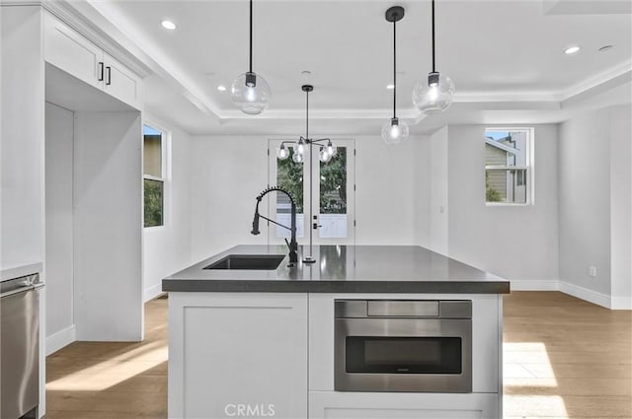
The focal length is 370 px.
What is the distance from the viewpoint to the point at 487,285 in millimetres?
1542

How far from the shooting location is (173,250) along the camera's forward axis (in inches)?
217

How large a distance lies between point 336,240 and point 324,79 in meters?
2.84

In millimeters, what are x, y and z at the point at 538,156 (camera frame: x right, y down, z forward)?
(3326, -796, 5461)

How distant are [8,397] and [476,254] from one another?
5.34m

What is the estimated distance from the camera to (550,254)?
5.45 metres

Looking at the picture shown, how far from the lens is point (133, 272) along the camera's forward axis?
339 centimetres

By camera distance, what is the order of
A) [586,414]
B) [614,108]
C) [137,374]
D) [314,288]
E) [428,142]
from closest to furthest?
[314,288] → [586,414] → [137,374] → [614,108] → [428,142]

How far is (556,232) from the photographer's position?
545cm

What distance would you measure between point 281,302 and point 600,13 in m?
2.67

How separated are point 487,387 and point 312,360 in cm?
76

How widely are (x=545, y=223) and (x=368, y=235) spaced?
263 cm

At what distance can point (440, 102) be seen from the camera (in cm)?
188

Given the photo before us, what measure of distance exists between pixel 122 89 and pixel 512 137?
5.22 metres

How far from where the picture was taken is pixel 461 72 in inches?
149

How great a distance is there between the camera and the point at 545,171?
17.9 ft

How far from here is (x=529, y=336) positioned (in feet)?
11.5

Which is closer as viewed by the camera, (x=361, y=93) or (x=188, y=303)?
(x=188, y=303)

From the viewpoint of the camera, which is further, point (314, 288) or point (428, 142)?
point (428, 142)

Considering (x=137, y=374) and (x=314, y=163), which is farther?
(x=314, y=163)

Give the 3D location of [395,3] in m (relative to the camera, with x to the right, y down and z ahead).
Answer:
(0.54, -1.41, 2.50)

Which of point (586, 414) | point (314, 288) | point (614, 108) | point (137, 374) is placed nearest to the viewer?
point (314, 288)

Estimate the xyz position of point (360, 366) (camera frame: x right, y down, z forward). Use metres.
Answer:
(0.20, 0.69, 1.61)
